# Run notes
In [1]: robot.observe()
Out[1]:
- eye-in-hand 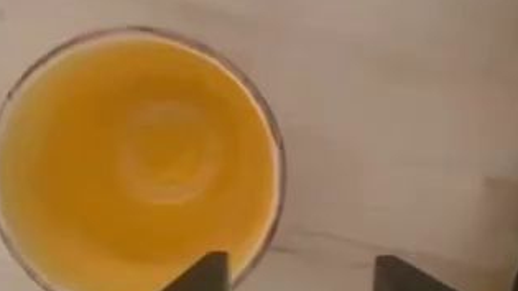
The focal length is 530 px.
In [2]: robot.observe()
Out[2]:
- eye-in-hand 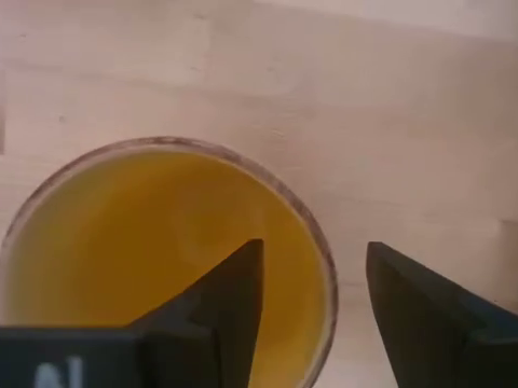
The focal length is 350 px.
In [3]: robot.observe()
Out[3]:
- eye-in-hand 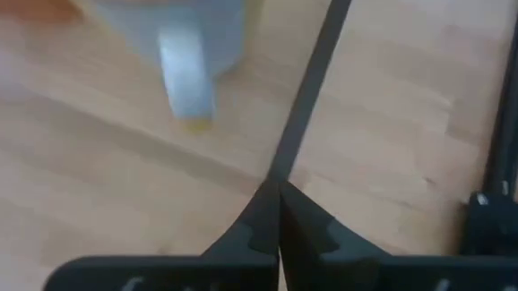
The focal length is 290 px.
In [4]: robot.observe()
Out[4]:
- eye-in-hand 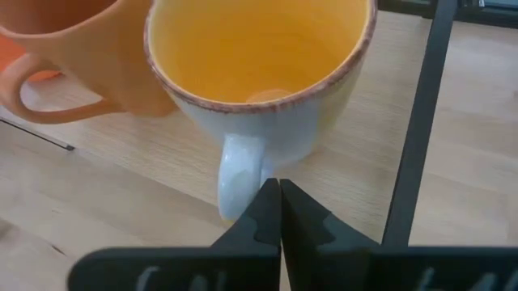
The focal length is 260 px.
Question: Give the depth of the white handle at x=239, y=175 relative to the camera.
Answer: 9.4 centimetres.

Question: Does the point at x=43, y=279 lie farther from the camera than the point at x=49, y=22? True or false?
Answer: True.

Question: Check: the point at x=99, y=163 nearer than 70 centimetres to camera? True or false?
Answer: True.

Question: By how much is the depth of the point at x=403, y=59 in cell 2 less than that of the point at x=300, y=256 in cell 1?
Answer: 8.7 centimetres.

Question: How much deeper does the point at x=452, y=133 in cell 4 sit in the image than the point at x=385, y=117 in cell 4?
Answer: 13.8 centimetres.

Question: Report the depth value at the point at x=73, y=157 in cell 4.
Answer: 38.3 centimetres.

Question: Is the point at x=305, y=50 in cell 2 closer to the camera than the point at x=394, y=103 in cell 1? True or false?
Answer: True.

